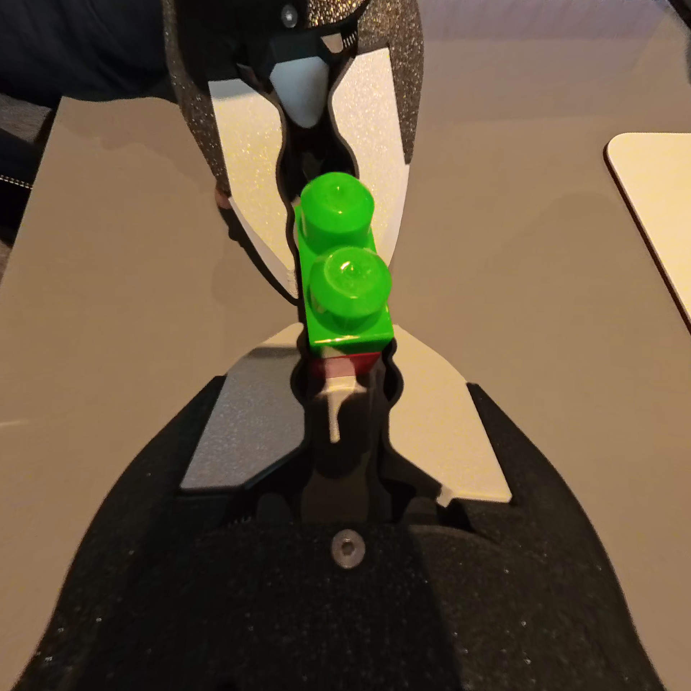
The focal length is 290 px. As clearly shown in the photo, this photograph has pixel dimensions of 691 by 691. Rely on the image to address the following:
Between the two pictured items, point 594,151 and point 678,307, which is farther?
point 594,151

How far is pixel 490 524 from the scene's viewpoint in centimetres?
5.8

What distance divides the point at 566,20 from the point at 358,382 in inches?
16.98

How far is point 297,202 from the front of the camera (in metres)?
0.19

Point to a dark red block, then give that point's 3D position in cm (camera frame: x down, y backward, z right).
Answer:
[347, 364], at (0.8, -12.5, 0.1)

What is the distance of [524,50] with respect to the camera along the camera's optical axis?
271mm

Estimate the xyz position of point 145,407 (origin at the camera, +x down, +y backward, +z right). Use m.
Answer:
(0.031, -0.146, -0.100)

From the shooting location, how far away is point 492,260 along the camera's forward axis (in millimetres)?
191

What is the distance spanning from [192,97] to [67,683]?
16.4 cm

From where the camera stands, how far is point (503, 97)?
24.7 centimetres

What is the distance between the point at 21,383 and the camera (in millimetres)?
145

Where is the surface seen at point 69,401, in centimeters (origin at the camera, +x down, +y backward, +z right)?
(2.8, -14.4, -13.7)

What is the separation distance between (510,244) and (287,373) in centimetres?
18.2

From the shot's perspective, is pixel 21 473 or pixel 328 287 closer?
pixel 328 287

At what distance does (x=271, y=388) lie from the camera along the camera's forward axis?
8.9 centimetres

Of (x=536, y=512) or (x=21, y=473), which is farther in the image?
(x=21, y=473)

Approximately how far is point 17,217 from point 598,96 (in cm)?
47.3

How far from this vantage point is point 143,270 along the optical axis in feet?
0.56
